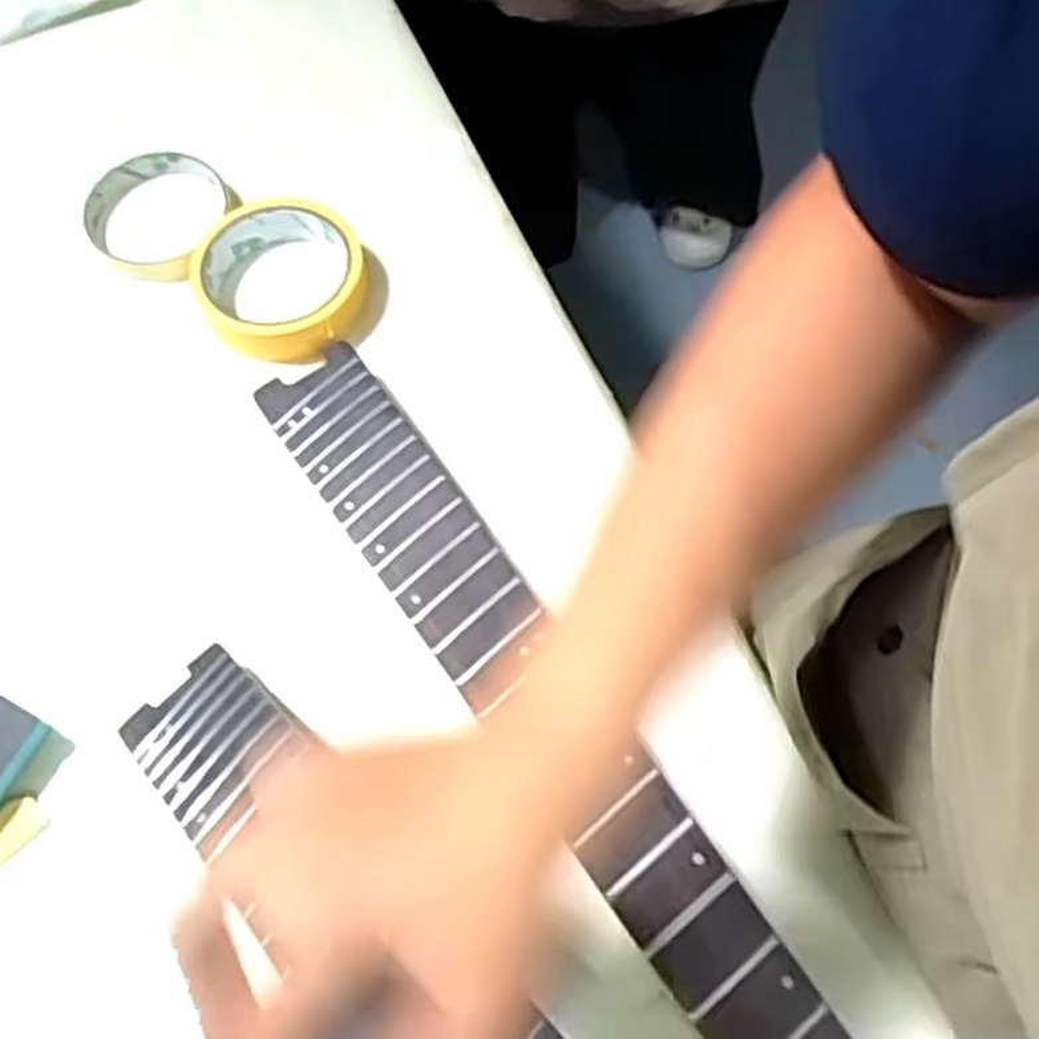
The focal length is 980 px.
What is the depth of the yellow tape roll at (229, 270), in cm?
52.7
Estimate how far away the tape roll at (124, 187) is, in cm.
56.3
